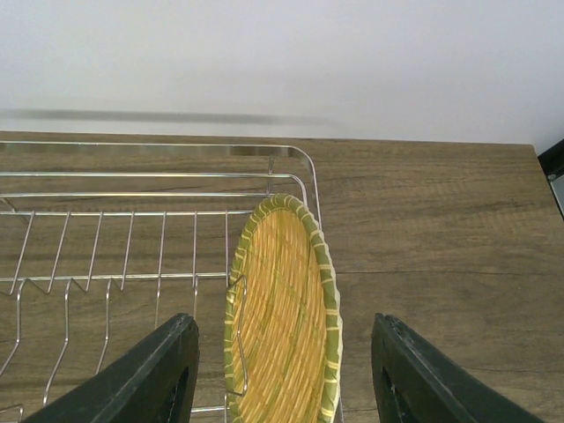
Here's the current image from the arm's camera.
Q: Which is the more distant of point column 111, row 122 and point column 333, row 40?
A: Point column 111, row 122
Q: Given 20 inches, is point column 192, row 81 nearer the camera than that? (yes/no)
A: Yes
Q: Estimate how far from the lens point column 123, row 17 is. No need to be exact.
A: Around 11 inches
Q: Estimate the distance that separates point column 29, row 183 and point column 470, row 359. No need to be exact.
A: Around 19 inches
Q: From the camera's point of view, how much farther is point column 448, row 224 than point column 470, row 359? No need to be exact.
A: Around 2 inches
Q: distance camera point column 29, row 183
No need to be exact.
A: Around 14 inches
